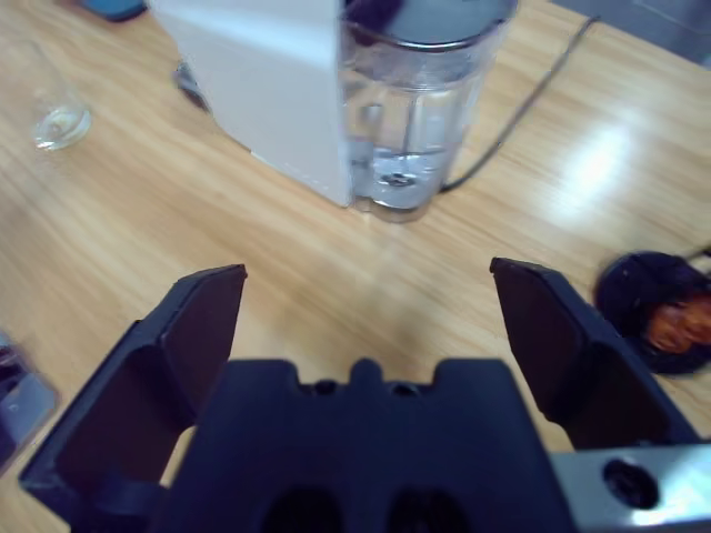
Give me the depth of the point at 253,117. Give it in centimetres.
28.3 centimetres.
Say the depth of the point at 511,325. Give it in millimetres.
107 millimetres.
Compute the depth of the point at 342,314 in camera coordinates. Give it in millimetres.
281 millimetres.
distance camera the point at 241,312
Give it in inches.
11.2 inches.
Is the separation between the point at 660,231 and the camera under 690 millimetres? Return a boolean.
True
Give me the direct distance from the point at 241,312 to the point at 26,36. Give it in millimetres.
570 millimetres.
